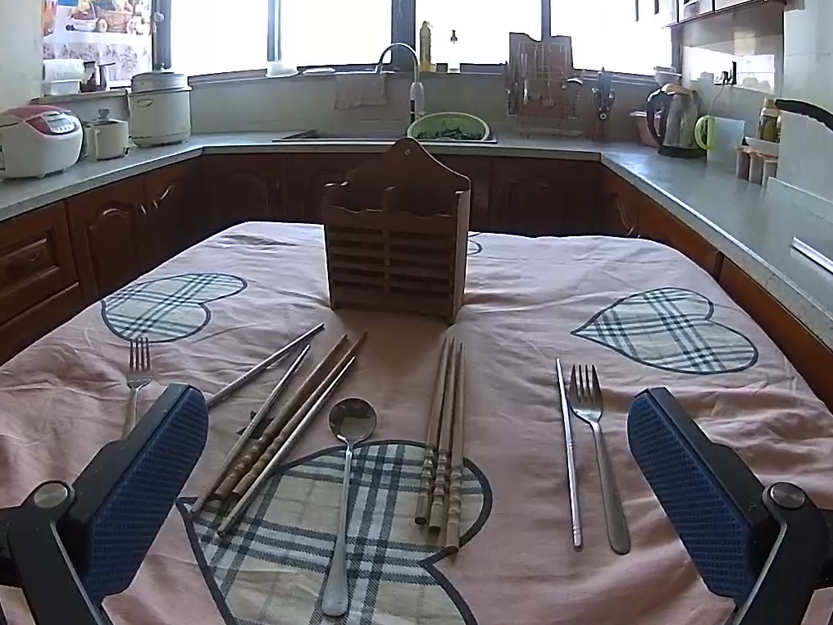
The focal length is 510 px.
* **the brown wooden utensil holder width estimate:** 5.7in
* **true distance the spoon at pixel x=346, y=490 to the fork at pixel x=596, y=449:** 6.6in
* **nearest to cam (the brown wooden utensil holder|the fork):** The fork
